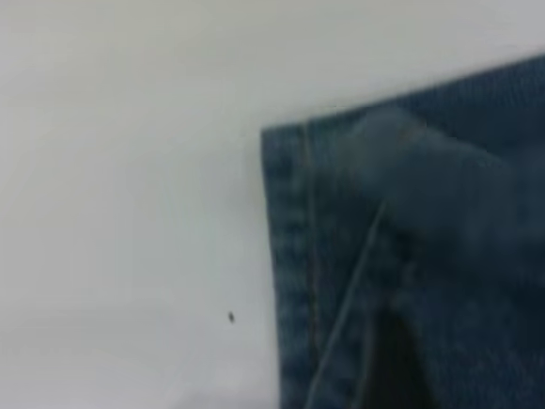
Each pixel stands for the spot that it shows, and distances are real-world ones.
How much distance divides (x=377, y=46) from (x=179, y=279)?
115 millimetres

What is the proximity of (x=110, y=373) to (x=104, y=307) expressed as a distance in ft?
0.073

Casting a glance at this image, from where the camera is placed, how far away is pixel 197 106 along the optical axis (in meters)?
0.219

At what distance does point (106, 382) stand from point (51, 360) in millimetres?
21

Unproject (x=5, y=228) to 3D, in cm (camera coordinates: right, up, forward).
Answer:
(-9.7, -0.9, 21.3)

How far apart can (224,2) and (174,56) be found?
30 millimetres

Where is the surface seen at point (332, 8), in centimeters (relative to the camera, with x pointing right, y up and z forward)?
(2.3, 7.7, 22.9)

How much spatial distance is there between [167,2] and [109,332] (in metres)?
0.130

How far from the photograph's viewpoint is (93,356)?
0.196 meters

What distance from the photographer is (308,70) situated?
0.221 meters

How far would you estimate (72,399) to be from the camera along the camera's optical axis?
192 millimetres

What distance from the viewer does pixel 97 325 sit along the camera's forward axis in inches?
7.83

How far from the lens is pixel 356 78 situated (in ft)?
0.716

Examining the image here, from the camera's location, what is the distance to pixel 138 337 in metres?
0.197

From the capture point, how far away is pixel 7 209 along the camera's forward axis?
0.215 m

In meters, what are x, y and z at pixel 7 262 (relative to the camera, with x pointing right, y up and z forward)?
(-0.095, -0.021, 0.208)

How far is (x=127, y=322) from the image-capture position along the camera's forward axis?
198 millimetres

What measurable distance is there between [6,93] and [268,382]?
0.493 feet
